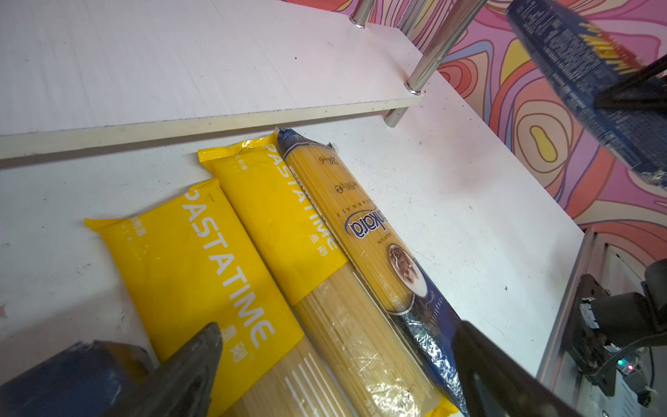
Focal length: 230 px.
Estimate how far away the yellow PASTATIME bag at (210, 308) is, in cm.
15.6
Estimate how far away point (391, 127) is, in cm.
41.4
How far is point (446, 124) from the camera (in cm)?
51.3
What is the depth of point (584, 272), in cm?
43.8
